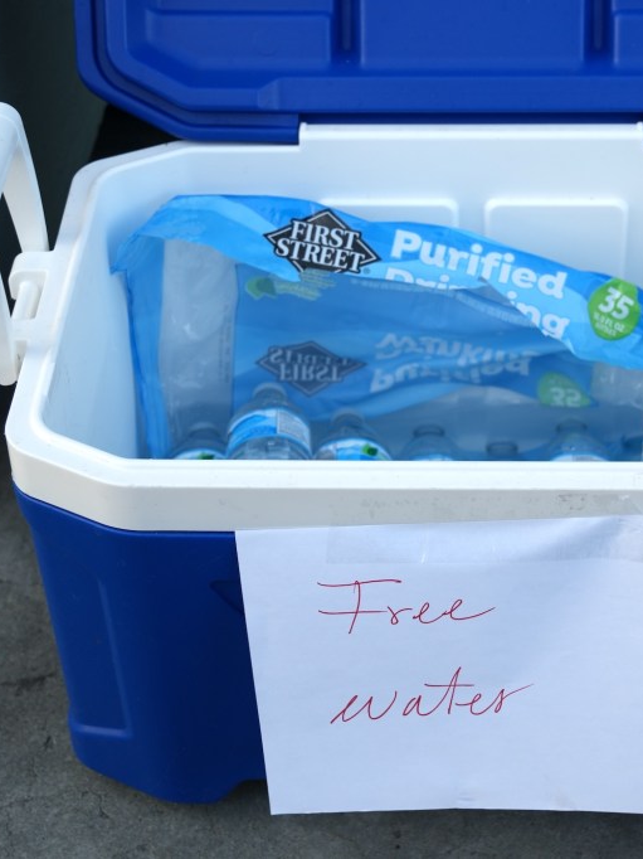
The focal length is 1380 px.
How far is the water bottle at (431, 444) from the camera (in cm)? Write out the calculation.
Edge pixels: (400, 456), (455, 456)
Actual size ≈ 5.2 cm
Size in pixels = 455 - 400 = 55 px
Depth = focal length · actual size / size in pixels = 1380 · 5.2 / 55 = 130.5 cm
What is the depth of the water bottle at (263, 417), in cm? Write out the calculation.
Edge pixels: (226, 433), (311, 433)
Actual size ≈ 7.2 cm
Size in pixels = 311 - 226 = 85 px
Depth = focal length · actual size / size in pixels = 1380 · 7.2 / 85 = 116.9 cm
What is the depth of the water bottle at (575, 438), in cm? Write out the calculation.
Edge pixels: (550, 453), (608, 453)
Actual size ≈ 5.5 cm
Size in pixels = 608 - 550 = 58 px
Depth = focal length · actual size / size in pixels = 1380 · 5.5 / 58 = 130.9 cm
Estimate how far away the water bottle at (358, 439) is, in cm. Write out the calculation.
Edge pixels: (315, 456), (392, 457)
Actual size ≈ 6.3 cm
Size in pixels = √((392 - 315)² + (457 - 456)²) = 77 px
Depth = focal length · actual size / size in pixels = 1380 · 6.3 / 77 = 112.9 cm
